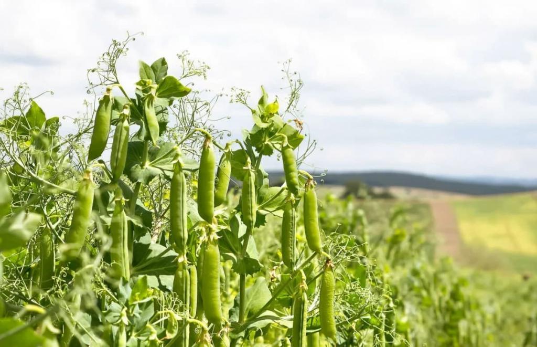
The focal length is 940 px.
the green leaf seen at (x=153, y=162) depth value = 0.79 metres
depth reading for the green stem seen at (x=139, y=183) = 0.78 metres
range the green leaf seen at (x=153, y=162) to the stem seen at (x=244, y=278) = 0.13 metres
